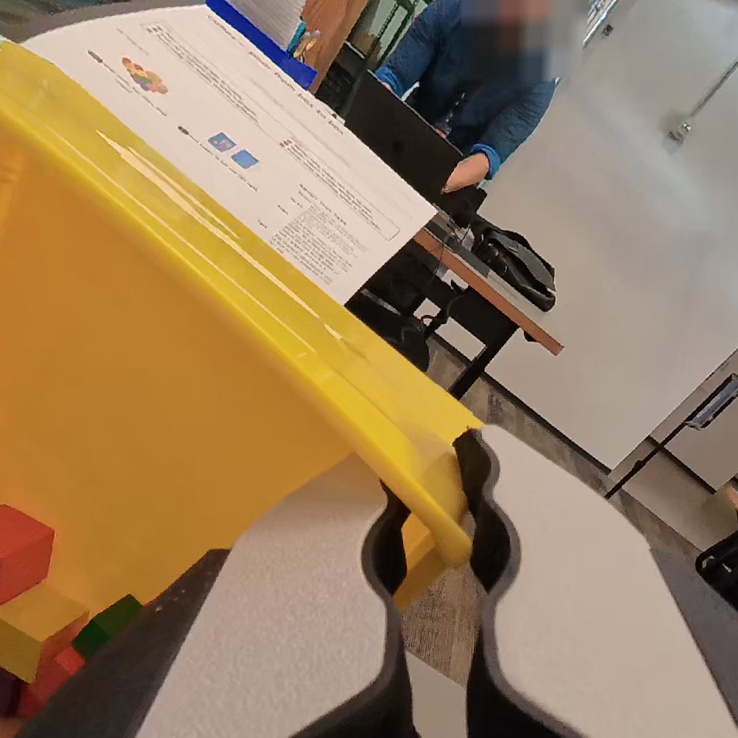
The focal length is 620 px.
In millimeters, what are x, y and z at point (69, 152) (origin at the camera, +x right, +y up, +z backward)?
(-52, 36, -127)

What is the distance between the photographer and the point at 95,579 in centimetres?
23.6

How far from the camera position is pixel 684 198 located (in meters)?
4.245

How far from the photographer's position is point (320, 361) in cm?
12.0

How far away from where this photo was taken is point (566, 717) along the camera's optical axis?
0.060 metres

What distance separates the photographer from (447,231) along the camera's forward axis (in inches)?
73.18

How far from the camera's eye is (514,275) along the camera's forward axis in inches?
75.60

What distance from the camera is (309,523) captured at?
9.6 centimetres

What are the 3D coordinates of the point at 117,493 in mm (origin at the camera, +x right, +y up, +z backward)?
(-89, -48, -231)

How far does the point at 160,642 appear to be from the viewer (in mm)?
75

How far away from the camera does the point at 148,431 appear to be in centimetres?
22.3

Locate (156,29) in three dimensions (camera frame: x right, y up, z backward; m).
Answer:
(-0.168, 0.268, -0.606)
